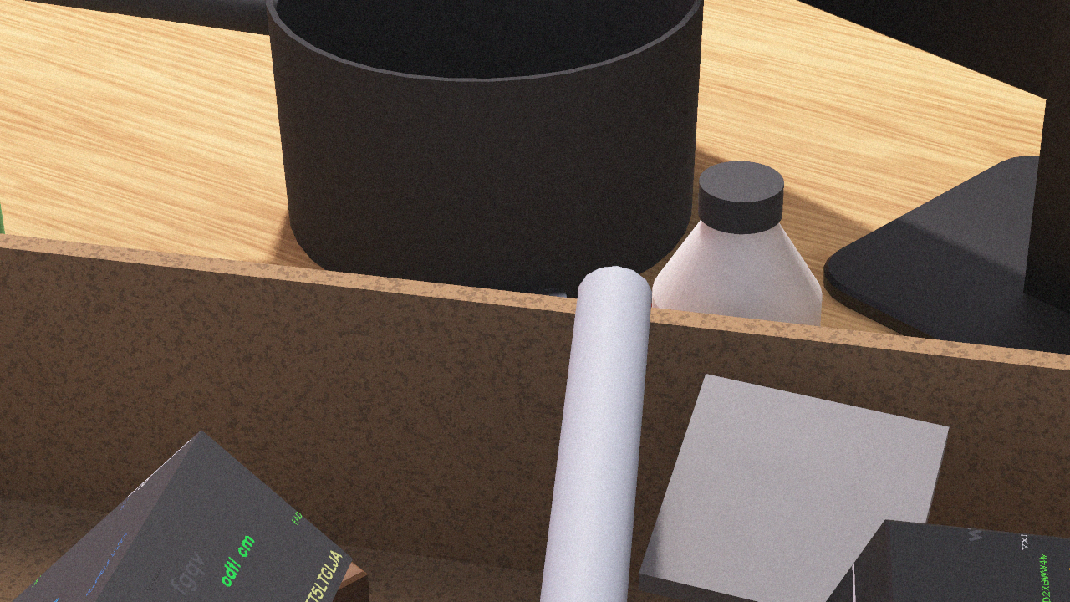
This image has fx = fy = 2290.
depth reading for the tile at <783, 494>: 73.1 centimetres
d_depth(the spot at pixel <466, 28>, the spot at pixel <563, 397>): 34.4 centimetres
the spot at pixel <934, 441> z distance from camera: 74.1 centimetres
